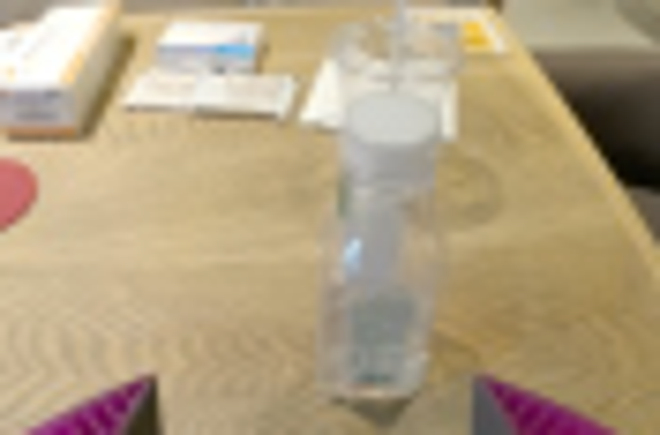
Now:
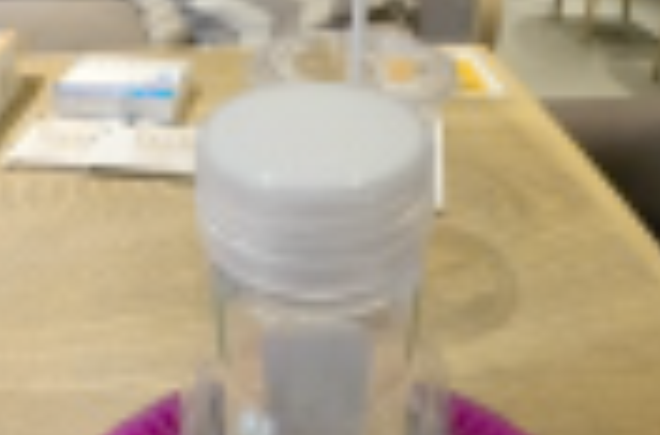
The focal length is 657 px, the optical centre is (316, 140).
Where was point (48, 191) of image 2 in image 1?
[164, 127]
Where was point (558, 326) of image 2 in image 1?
[530, 223]
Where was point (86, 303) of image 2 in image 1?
[210, 207]
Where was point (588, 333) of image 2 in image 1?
[550, 229]
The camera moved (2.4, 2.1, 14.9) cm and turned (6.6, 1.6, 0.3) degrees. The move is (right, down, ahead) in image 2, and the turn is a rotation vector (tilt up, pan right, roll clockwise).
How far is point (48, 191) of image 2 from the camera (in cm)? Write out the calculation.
Match in image 1: (164, 127)
Lens distortion: too large to triangulate
Depth by eye ≈ 37.6 cm
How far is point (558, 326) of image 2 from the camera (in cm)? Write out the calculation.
Match in image 1: (530, 223)
Lens distortion: too large to triangulate
Depth by eye ≈ 28.7 cm
